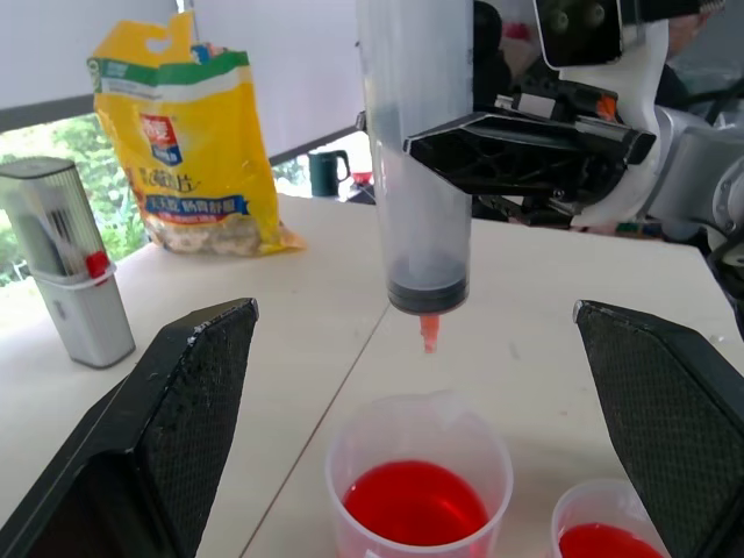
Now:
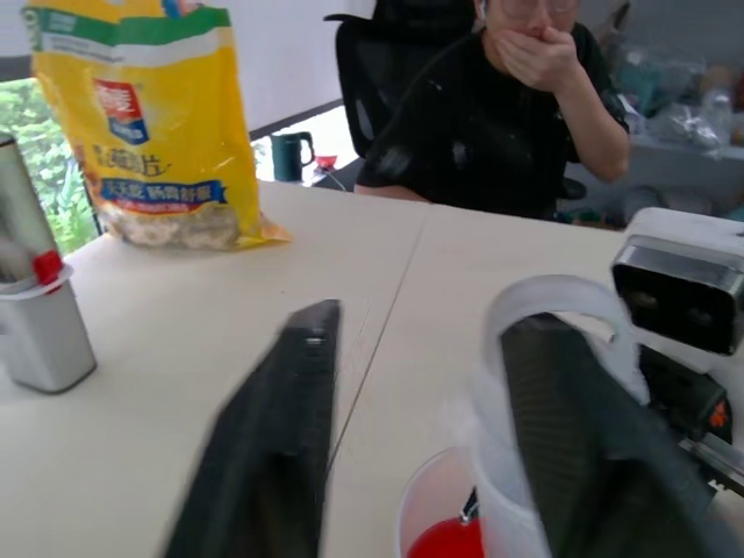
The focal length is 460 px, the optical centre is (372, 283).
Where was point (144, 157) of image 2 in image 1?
[179, 176]
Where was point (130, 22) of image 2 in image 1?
[168, 67]
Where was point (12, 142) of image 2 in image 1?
[73, 167]
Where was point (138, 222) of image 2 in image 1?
[176, 232]
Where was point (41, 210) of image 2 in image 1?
[93, 220]
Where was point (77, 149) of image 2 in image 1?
[127, 171]
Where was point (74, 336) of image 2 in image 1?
[117, 321]
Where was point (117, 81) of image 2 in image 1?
[157, 115]
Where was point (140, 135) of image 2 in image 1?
[175, 158]
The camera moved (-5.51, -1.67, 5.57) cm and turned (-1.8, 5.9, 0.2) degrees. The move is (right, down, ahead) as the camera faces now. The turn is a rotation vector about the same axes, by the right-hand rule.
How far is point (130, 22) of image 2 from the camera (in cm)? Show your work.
Same point in image 1: (168, 67)
Lens distortion: small
With the camera's turn undone = (168, 67) rotated by (1.8, -5.9, -0.2) degrees = (104, 38)
Parallax in x = 104 − 130 = -26 px
Pixels from centre = 104 − 372 = -268 px
Depth = (focal length × move right − pixels from centre × move ahead) ÷ parallax = (460 × (-5.51) − (-268) × 5.57) ÷ (-26) = (-2534.6 − (-1492.76)) ÷ (-26) = -1041.84 ÷ (-26) = 40.1 cm
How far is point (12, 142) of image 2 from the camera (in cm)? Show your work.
Same point in image 1: (73, 167)
Lens distortion: too large to triangulate
Estimated depth ≈ 27.9 cm
